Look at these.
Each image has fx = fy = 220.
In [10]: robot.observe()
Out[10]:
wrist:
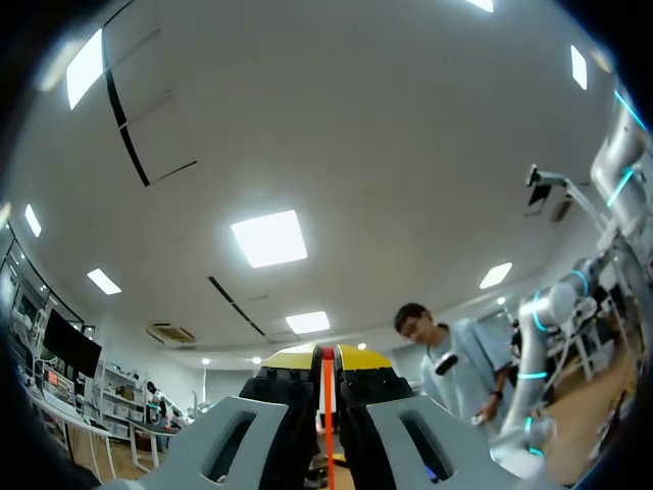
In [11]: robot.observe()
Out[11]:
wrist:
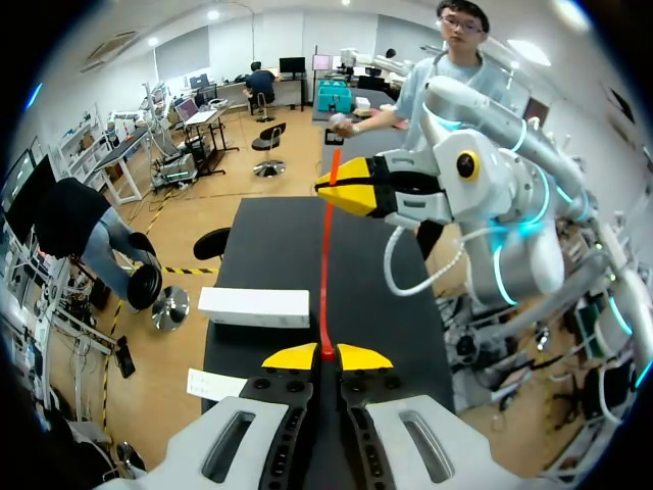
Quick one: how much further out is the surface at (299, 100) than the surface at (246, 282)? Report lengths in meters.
3.10
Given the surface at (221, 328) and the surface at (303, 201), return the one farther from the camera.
surface at (303, 201)
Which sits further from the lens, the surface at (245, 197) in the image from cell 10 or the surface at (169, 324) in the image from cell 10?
surface at (169, 324) in the image from cell 10
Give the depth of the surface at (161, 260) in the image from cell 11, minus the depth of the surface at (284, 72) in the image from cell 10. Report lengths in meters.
0.54
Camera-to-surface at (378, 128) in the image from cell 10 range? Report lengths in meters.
1.35
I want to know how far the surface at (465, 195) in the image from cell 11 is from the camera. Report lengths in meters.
0.16
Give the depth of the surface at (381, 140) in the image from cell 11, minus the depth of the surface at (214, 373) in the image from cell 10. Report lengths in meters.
-3.37
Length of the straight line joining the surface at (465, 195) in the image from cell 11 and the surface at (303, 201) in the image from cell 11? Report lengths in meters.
0.75
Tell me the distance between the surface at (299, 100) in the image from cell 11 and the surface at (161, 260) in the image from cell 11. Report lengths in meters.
4.06
